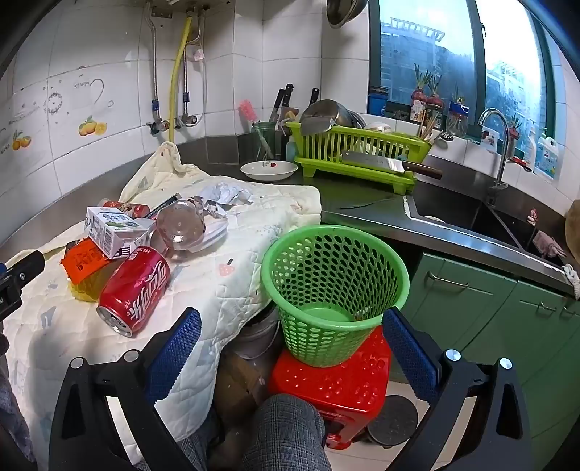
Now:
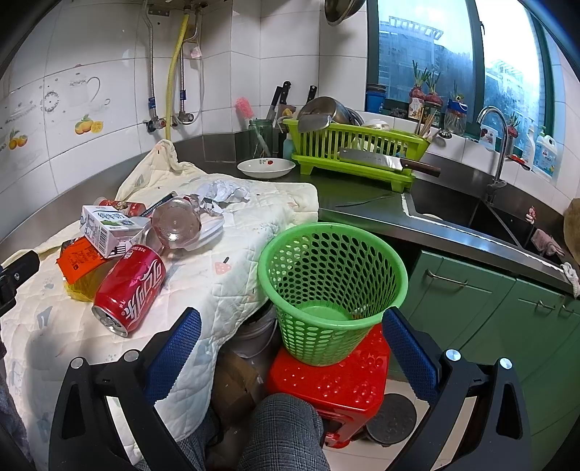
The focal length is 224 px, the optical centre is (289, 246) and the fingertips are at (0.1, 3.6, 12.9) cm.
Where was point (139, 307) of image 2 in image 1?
[143, 308]
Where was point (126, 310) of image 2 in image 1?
[131, 310]
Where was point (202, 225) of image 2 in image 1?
[206, 227]
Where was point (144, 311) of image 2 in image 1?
[149, 312]
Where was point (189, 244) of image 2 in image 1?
[193, 246]
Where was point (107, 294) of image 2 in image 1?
[112, 294]
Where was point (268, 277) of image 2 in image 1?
[271, 279]
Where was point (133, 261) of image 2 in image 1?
[138, 262]
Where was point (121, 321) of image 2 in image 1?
[126, 321]
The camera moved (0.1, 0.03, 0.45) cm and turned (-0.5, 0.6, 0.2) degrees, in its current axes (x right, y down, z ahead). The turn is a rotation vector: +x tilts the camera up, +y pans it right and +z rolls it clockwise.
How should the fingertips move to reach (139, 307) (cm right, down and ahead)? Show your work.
Same point in image 1: (143, 308)
Lens distortion: too large to triangulate
Depth by eye ~ 21.0 cm
Right of the camera ~ -17.5 cm
Down from the camera ~ 7.1 cm
From the fingertips = (right, down, depth) - fingertips = (-17.5, 7.1, 21.0) - (0.1, 3.6, 12.9) = (-17.6, 3.5, 8.1) cm
Between the fingers? no
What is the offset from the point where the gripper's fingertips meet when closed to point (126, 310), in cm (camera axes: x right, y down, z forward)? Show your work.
Same point in image 1: (131, 310)
Lens distortion: too large to triangulate
Depth by eye ~ 18.8 cm
Right of the camera ~ -17.7 cm
Down from the camera ~ 6.9 cm
From the fingertips = (right, down, depth) - fingertips = (-17.7, 6.9, 18.8) - (0.1, 3.6, 12.9) = (-17.8, 3.3, 5.9) cm
Between the fingers? no
